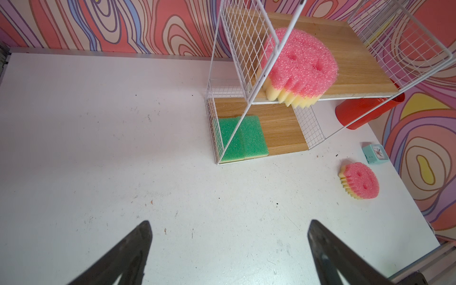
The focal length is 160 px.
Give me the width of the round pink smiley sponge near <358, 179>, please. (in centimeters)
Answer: 10.1
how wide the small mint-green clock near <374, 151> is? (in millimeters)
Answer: 64
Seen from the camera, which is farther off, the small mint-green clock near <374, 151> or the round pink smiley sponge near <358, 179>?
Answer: small mint-green clock
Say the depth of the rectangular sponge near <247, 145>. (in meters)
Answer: 0.420
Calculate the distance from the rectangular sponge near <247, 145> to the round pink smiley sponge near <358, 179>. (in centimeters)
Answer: 33.9
